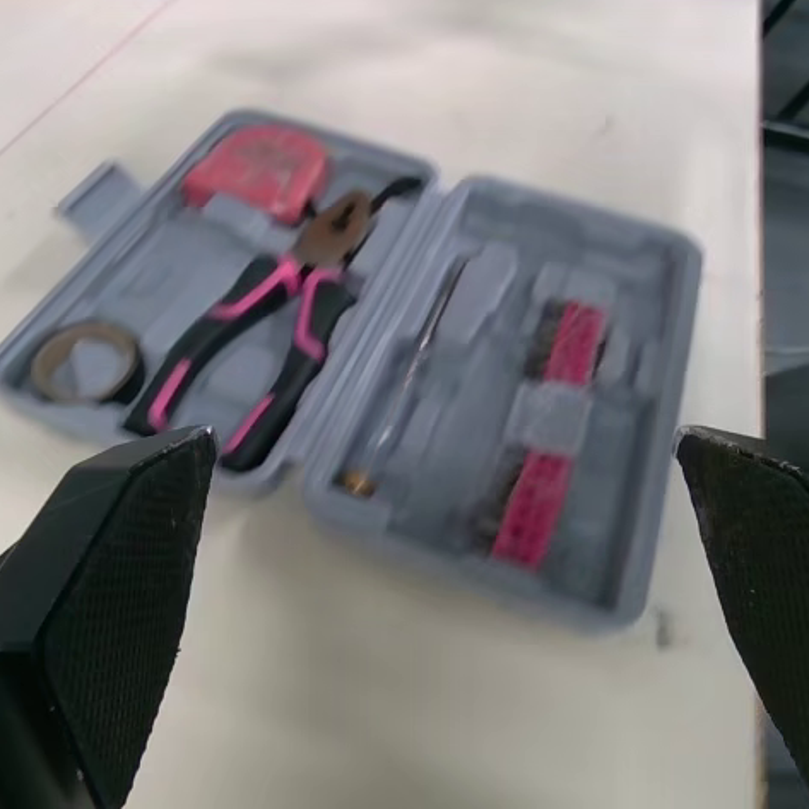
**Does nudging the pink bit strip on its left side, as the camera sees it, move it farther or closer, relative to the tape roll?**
farther

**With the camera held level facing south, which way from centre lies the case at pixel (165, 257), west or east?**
east

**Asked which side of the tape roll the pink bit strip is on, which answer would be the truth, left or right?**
right

